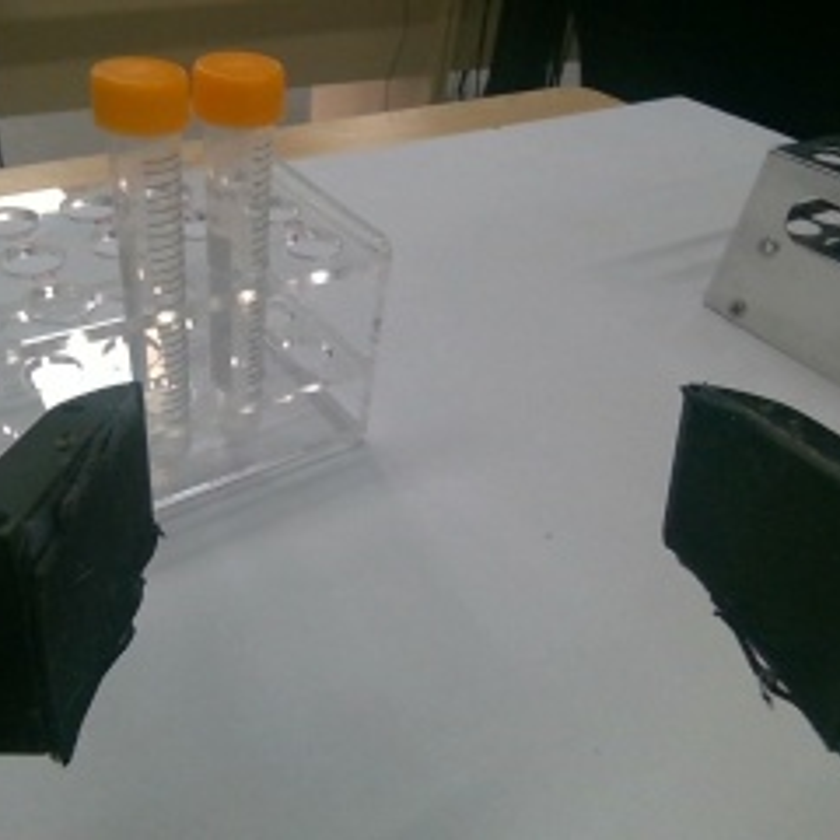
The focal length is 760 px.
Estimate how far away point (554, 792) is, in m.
0.172
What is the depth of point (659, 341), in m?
0.322
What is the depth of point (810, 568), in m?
0.076
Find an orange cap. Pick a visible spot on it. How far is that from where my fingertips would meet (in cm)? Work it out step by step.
Where the fingertips would meet: pixel (399, 433), depth ≈ 11.2 cm
Orange cap: pixel (236, 78), depth ≈ 16.6 cm
Forward = object depth − fingertip depth = 16.6 − 11.2 = 5.4 cm
Right of the fingertips ≈ -3.1 cm
Down from the fingertips ≈ -7.7 cm
Distance = √(forward² + right² + down²) = √(5.4² + (-3.1)² + (-7.7)²) = 9.9 cm
